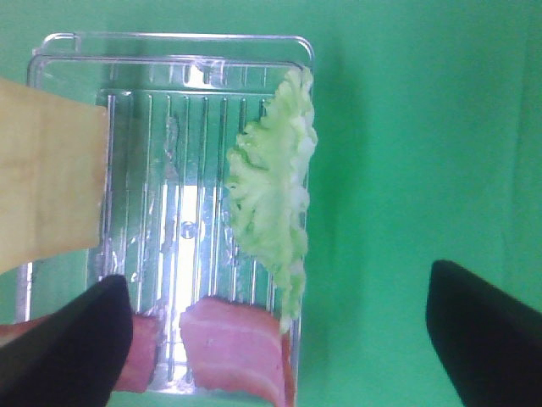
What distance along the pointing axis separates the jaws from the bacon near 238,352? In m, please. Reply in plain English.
Only counting the approach direction, the bacon near 238,352 is forward of the fingertip plane by 0.089 m.

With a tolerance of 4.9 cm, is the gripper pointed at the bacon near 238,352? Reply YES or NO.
NO.

